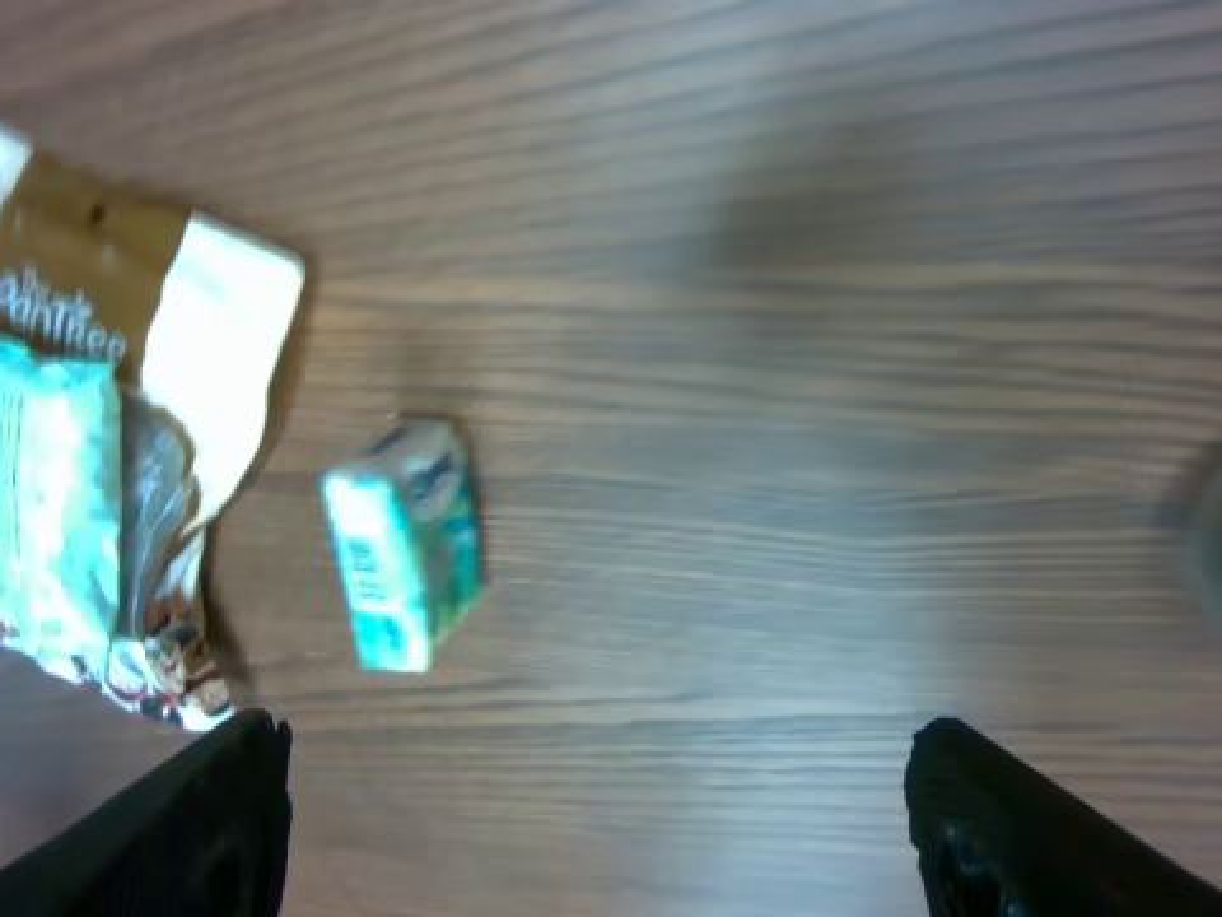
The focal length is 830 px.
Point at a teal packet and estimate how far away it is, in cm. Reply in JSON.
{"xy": [403, 510], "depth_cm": 25.9}
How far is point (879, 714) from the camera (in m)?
0.307
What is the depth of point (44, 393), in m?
0.264
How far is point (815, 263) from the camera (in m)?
0.246
